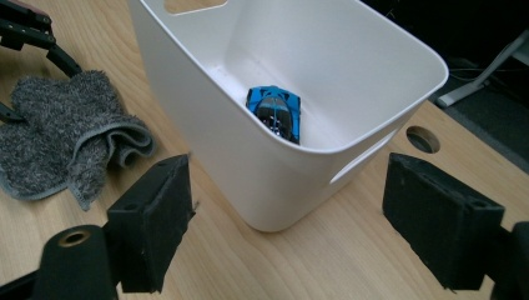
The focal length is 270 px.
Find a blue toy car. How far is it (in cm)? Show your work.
Position in the image: (275, 104)
Endpoints: (247, 97), (298, 120)
Size in the image = sqrt((298 - 247)^2 + (120 - 97)^2) = 56 px
Real size ≈ 6.9 cm
Depth = focal length * real size / size in the image = 270 * 6.9 / 56 = 33.3 cm
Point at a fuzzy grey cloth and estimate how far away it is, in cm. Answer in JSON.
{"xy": [77, 134], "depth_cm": 22.5}
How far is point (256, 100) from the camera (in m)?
0.327
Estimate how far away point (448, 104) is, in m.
1.526
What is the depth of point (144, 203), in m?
0.066
